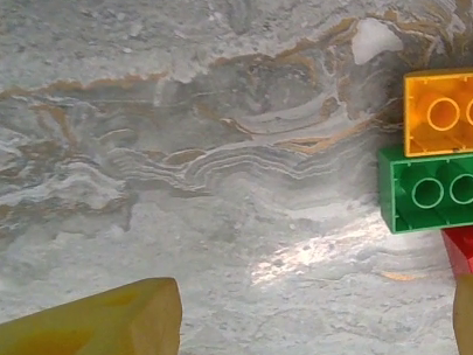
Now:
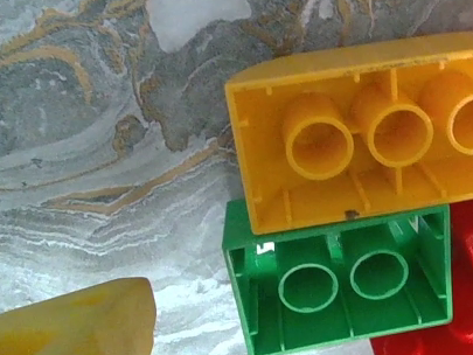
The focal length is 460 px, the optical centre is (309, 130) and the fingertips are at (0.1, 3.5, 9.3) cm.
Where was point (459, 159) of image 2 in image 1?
out of view
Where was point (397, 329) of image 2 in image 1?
[472, 223]
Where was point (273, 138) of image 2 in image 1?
[421, 107]
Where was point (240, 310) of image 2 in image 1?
[391, 202]
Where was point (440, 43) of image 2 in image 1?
out of view
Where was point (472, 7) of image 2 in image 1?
out of view
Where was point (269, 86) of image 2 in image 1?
[425, 80]
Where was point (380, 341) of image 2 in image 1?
[461, 230]
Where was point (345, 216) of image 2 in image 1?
[452, 151]
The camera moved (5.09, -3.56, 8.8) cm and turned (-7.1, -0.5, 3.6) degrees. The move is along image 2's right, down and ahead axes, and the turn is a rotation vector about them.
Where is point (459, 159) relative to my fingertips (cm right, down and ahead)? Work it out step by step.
In image 1: out of view, so can't triangulate
Depth ≈ 10.1 cm
Right of the camera = (x - centre x) * depth / focal length = (459 - 309) * 10.1 / 460 = 3.3 cm
Down from the camera = (y - centre y) * depth / focal length = (159 - 130) * 10.1 / 460 = 0.6 cm
Offset = (right, down, depth) - fingertips = (3.3, 0.6, 10.1) - (0.1, 3.5, 9.3) = (3.2, -2.9, 0.8) cm
Would closing now pinch that exact spot? no
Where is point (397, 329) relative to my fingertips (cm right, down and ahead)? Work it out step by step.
In image 1: (472, 223)
Lens distortion: small
With the camera's turn undone = (472, 223) rotated by (7.1, 0.5, -3.6) degrees = (478, 155)
Parallax in y = 155 - 329 = -174 px
Pixels from centre = 155 - 130 = 25 px
Depth = (focal length * move down - pixels from centre * move ahead) / parallax = (460 * (-3.56) - 25 * 8.8) / (-174) = (-1637.6 - 220) / (-174) = -1857.6 / (-174) = 10.7 cm
Right of the camera = (x - centre x) * depth / focal length = (397 - 309) * 10.7 / 460 = 2.0 cm
Down from the camera = (y - centre y) * depth / focal length = (329 - 130) * 10.7 / 460 = 4.6 cm
Offset = (right, down, depth) - fingertips = (2.0, 4.6, 10.7) - (0.1, 3.5, 9.3) = (1.9, 1.1, 1.4) cm
Would closing now pinch that exact spot? maybe
